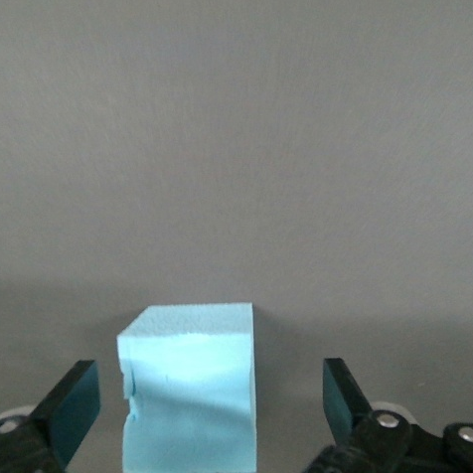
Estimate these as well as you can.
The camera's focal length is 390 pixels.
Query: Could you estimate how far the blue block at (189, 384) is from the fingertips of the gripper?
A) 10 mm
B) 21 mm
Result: A) 10 mm
